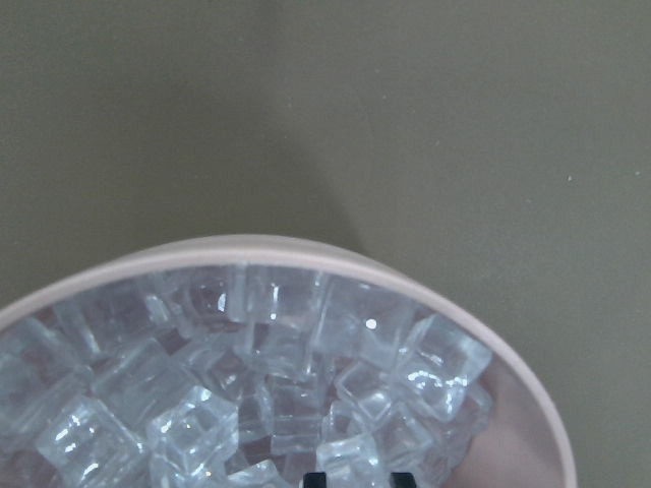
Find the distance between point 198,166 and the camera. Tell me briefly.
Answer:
Estimated at 193 mm.
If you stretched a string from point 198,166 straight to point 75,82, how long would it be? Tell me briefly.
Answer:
It's about 54 mm.
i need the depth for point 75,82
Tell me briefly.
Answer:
Roughly 179 mm from the viewpoint.
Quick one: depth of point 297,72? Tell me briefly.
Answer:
Somewhere near 185 mm.
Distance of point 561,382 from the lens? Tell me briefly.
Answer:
Looks like 246 mm.
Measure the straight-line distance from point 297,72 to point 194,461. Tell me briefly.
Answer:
roughly 155 mm
